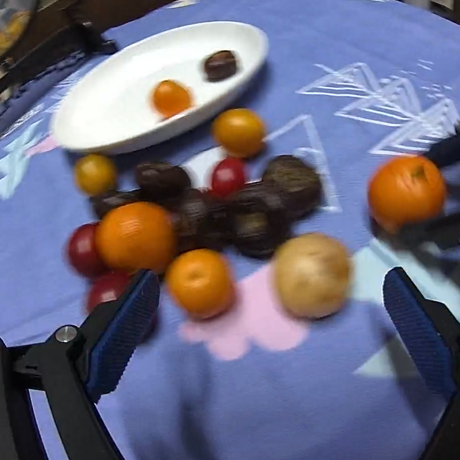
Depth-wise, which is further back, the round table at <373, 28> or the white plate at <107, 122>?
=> the round table
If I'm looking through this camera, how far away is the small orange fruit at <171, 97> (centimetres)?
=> ~24.8 cm
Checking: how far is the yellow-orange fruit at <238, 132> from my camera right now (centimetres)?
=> ~20.7 cm
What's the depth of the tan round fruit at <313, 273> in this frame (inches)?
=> ~5.1 in
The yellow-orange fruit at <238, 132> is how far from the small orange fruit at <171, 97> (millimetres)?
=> ~87 mm
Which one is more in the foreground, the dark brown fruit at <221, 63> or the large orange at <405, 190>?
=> the large orange
